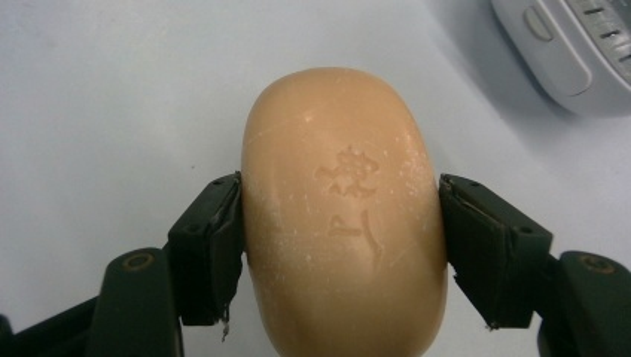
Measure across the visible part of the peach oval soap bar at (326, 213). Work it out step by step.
True size ≈ 5.3 cm
Edge pixels: (245, 219), (440, 207)
Apparent size = √((440 − 245)² + (219 − 207)²) = 195 px
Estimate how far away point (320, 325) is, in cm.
7.4
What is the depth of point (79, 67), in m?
0.177
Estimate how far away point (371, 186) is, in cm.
8.0
